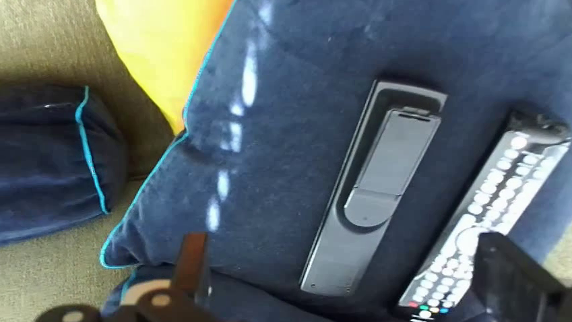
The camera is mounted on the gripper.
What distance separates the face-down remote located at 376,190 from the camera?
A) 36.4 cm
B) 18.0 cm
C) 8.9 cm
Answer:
A
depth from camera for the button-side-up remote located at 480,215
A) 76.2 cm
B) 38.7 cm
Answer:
B
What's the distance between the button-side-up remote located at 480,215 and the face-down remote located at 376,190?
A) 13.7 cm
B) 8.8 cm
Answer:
B
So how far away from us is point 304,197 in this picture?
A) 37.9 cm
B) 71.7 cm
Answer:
A
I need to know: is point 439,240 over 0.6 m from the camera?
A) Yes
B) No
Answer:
B
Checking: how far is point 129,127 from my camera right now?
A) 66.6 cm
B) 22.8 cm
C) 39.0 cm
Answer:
A
